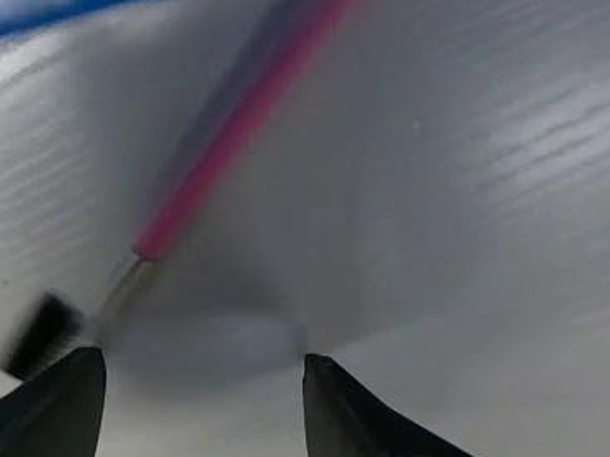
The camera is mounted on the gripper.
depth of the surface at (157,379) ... 153 millimeters
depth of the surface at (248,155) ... 133 millimeters
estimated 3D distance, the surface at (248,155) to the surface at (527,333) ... 79 millimeters
